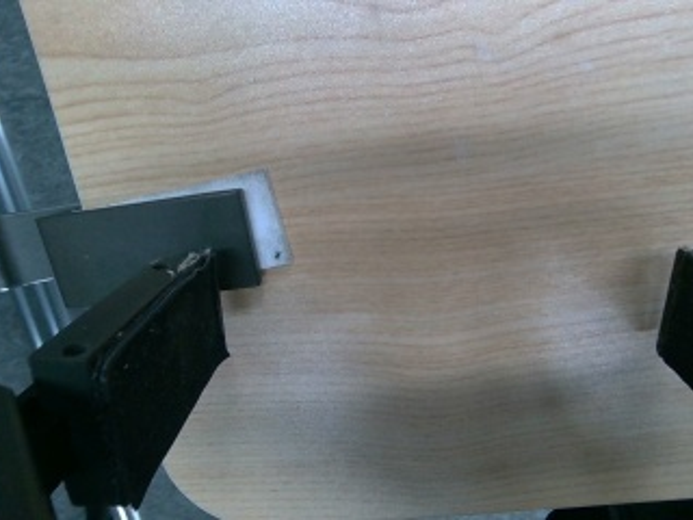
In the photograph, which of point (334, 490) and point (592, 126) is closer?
point (592, 126)

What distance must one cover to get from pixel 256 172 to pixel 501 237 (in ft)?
0.205

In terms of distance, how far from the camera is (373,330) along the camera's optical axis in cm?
12.5

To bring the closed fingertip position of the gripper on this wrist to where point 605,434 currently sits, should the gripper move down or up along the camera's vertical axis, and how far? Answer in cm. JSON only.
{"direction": "down", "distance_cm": 4.0}

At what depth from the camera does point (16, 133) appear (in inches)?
32.40

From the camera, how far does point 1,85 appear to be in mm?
805

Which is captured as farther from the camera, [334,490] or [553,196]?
[334,490]

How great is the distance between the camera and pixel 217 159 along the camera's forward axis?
121 millimetres

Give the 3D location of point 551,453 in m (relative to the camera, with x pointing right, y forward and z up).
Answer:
(0.057, 0.126, -0.054)

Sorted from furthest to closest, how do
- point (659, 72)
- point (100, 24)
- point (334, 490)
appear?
point (334, 490) > point (100, 24) > point (659, 72)

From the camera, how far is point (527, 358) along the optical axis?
0.119 meters

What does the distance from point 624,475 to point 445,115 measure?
10.9 cm

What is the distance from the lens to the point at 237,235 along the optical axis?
0.119m

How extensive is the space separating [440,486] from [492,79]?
0.112 meters

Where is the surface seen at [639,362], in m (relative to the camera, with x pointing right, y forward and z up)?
(0.076, 0.114, -0.027)

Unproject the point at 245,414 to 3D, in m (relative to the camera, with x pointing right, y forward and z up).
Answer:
(-0.029, 0.140, -0.045)

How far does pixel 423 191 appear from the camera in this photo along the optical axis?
11.3 cm

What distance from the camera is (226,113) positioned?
0.117 meters

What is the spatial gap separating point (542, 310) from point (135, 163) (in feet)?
0.362

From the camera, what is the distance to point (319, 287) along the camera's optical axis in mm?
125

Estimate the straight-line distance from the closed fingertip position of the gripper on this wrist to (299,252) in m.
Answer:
0.036

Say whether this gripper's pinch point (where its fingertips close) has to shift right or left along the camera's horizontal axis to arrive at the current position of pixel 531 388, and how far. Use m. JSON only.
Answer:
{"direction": "right", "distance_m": 0.029}

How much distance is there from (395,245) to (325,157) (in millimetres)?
28

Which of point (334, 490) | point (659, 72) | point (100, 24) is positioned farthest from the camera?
point (334, 490)

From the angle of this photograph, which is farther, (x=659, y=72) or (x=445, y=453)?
(x=445, y=453)

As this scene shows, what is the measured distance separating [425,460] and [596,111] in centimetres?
10.2

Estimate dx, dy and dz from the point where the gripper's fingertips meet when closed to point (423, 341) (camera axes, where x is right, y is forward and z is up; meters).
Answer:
(0.000, 0.011, -0.014)
